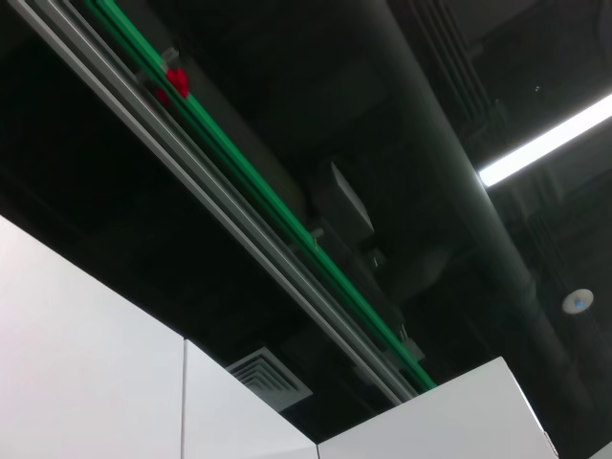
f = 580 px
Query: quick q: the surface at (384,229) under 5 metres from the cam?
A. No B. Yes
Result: B
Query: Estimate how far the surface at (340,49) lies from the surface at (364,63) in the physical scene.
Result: 0.1 metres
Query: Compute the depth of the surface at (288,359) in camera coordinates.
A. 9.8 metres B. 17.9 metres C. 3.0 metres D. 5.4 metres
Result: C
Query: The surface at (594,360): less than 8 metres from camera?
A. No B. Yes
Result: B
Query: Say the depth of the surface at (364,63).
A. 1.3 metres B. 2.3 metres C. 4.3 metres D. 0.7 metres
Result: B
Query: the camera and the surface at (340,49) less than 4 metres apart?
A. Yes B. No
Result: A
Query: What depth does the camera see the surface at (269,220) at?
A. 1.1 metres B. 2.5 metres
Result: B
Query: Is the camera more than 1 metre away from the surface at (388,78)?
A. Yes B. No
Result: A
